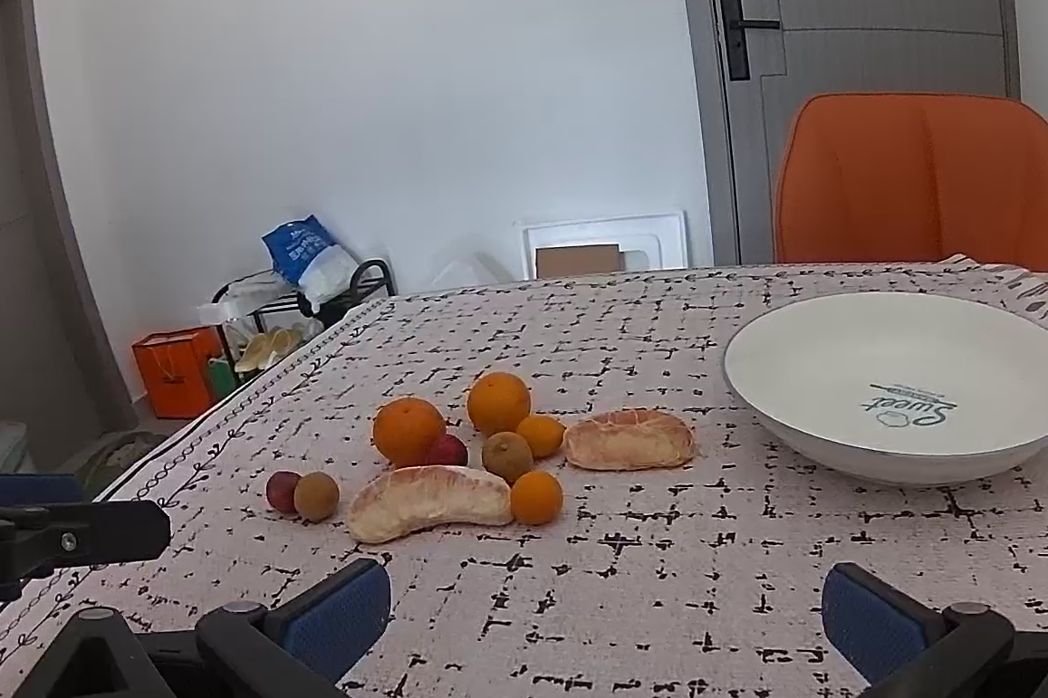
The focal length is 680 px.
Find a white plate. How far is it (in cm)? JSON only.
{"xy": [898, 388], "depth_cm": 37.5}
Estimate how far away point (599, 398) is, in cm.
42.4
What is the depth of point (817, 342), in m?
0.41
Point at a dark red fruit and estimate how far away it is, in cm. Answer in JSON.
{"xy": [283, 482], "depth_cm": 34.7}
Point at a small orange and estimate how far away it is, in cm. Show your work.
Position in the image: (500, 400)
Edge pixels: (467, 409), (530, 395)
Apparent size = sqrt((530 - 467)^2 + (409 - 395)^2) = 65 px
Physical size: about 3.8 cm
Depth = focal length * physical size / apparent size = 680 * 3.8 / 65 = 39.8 cm
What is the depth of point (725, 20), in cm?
152.6
